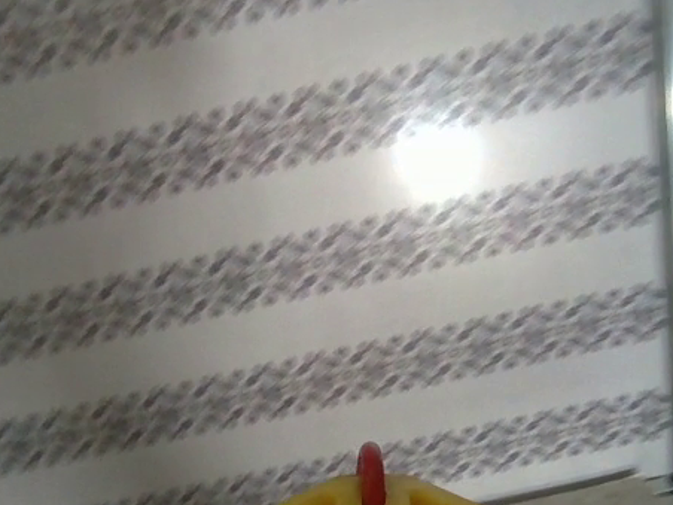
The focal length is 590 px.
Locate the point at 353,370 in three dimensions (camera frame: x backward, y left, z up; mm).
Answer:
(-639, -19, -130)

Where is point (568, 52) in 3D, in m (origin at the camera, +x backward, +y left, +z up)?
(-0.540, -0.214, 0.184)

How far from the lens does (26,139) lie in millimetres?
572

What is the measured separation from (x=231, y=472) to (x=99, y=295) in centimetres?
25.3

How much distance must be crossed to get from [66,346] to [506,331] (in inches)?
18.67

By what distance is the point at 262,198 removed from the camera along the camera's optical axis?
58.7 centimetres

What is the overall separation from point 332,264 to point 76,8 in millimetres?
329

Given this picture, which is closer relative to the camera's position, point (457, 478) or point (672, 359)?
point (672, 359)

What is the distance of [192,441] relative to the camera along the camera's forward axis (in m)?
0.665

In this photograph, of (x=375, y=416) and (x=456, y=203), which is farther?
(x=375, y=416)

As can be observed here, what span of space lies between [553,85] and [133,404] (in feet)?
1.800

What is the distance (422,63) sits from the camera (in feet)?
1.798

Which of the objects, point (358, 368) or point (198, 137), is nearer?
point (198, 137)

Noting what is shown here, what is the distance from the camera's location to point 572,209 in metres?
0.582

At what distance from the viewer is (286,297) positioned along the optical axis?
61.6 centimetres

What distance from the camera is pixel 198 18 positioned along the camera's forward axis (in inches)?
21.34

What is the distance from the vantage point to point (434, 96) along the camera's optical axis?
55.6 centimetres
